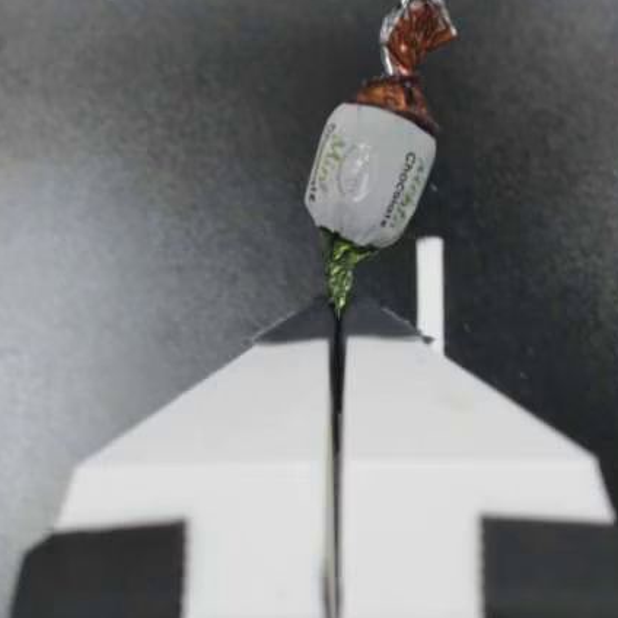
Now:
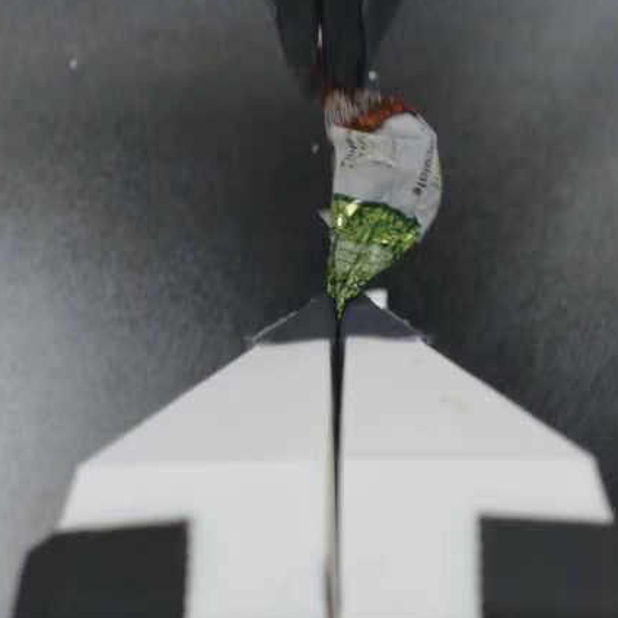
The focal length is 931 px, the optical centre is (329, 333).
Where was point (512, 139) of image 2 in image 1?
[577, 69]
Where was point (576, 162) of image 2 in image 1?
out of view
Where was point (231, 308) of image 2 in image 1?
[282, 256]
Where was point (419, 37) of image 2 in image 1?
out of view
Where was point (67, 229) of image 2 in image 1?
[111, 175]
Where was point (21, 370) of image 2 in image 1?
[71, 324]
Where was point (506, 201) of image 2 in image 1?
[570, 138]
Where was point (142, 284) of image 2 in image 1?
[190, 233]
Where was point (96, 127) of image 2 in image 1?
[137, 64]
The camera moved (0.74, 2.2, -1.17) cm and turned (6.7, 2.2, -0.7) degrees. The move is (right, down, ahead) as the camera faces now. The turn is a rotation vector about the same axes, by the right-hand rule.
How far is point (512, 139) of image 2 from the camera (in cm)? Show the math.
Same point in image 1: (577, 69)
Lens distortion: small
Corrected for the turn = (577, 69) rotated by (-6.7, -2.2, 0.7) degrees = (536, 188)
Disparity in y = 188 - 139 = 49 px
Pixels from centre = 188 - 333 = -145 px
Depth = (focal length · move down - pixels from centre · move ahead) / disparity = (931 · 2.2 - (-145) · (-1.17)) / 49 = (2048.2 - 169.65) / 49 = 1878.55 / 49 = 38.3 cm
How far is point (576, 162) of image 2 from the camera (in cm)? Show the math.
Same point in image 1: out of view, so can't triangulate
Depth ≈ 38.7 cm
